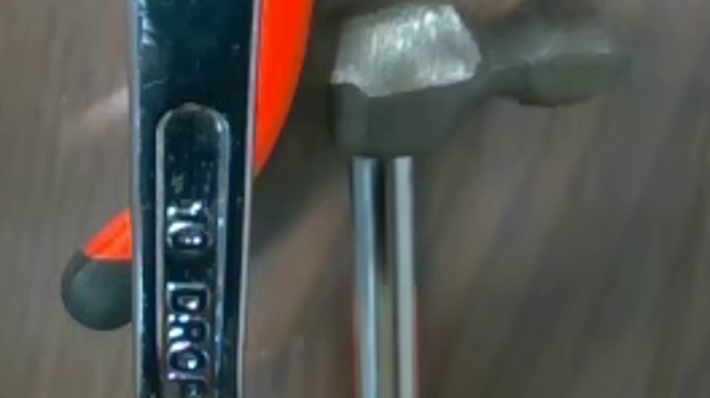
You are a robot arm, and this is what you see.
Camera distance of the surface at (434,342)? 16.0 centimetres
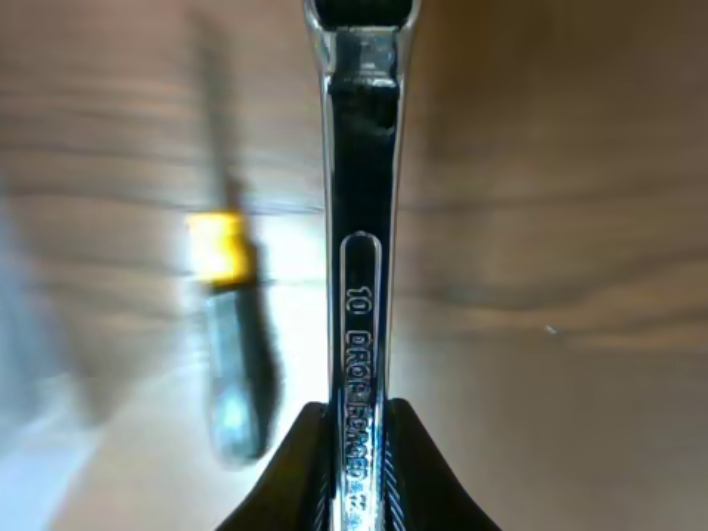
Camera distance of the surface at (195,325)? 18.5 centimetres
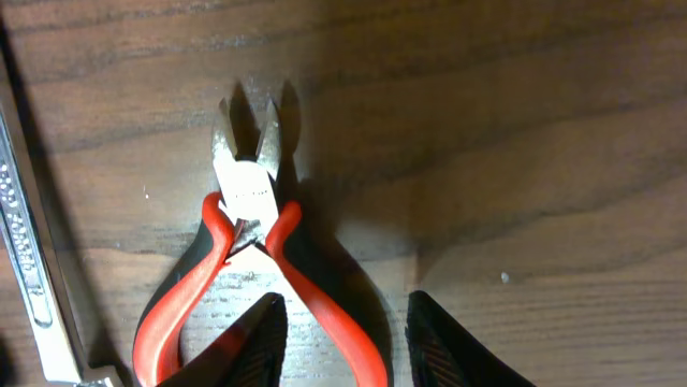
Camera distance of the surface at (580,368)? 11.2 centimetres
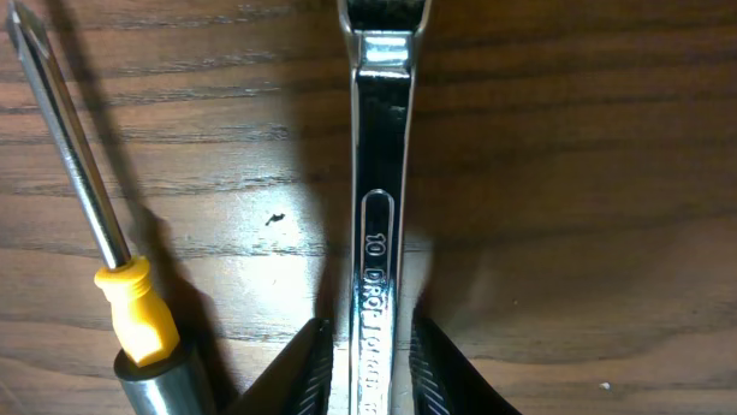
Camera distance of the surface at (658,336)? 9.2 centimetres
